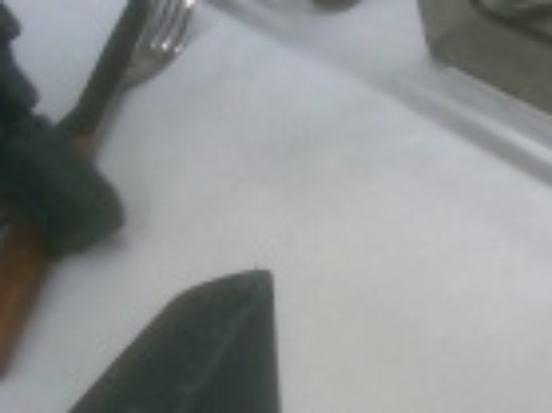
Q: Could you estimate how far pixel column 295, row 335 is from the camera? Use metres. Just the number.
A: 0.240
Q: When you look at this photo, can you tell me which of the two, pixel column 510, row 283 or pixel column 97, row 33, is positioned farther away from the camera that took it?
A: pixel column 97, row 33
Q: How far does pixel column 97, row 33 sit from pixel column 89, row 347? Use metres. Just the number.
A: 0.177
Q: How far is pixel column 89, row 347 from me, looking through this camera? Use metres. Just the number.
A: 0.258
Q: Depth estimate for pixel column 359, row 383, please. Use metres. Just the number.
A: 0.222
Q: Tell me if pixel column 61, row 244 is nearer to the camera than 0.21 metres.
A: no
Q: Tell me if pixel column 160, row 279 is nearer to the camera than 0.1 metres.
A: no
